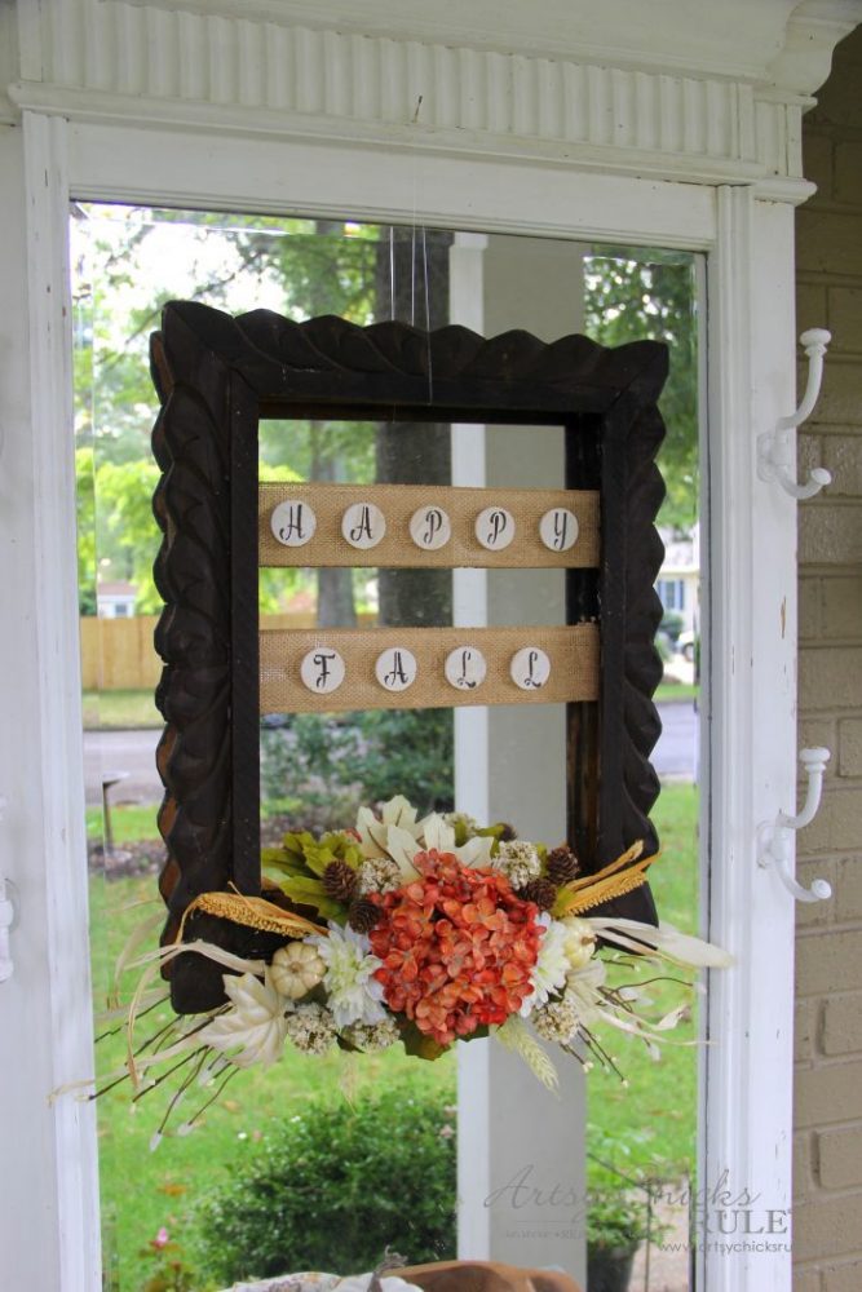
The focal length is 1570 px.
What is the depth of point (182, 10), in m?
1.233
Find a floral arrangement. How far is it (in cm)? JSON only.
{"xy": [416, 952], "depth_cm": 120.9}
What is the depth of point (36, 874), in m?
1.243
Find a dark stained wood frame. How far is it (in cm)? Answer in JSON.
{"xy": [224, 565], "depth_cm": 124.4}
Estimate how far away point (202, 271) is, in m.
1.314
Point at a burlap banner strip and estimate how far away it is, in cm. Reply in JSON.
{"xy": [401, 526], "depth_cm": 129.2}
